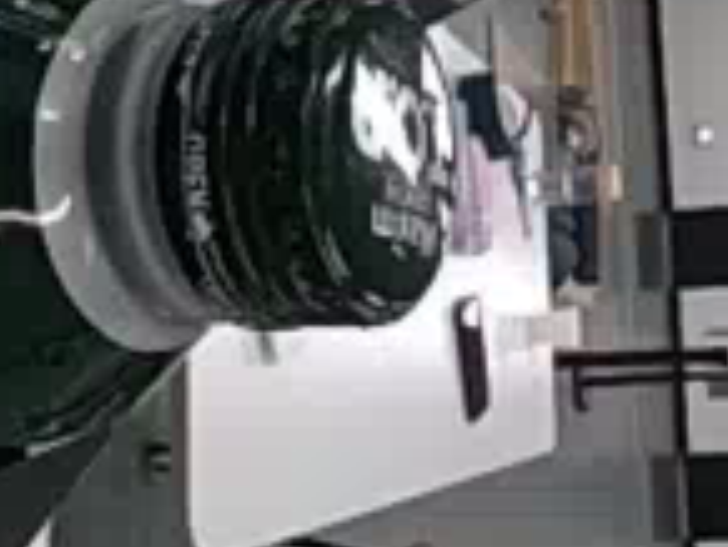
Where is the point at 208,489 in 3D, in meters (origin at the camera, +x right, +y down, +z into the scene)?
(-0.108, 0.155, 0.850)

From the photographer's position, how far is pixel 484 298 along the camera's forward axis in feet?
5.073

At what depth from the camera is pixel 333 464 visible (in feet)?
3.496

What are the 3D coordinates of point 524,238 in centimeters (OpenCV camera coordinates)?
(26.5, -5.7, 177.4)

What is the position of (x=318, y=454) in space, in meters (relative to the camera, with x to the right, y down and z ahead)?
(-0.035, 0.162, 1.035)

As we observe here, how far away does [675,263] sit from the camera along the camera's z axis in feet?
31.824

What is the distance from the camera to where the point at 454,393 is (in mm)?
1411

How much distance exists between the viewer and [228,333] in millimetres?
888

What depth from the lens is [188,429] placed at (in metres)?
0.832

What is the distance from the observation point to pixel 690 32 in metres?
9.519

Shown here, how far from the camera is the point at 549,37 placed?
554.9 centimetres

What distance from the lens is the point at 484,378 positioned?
58.82 inches
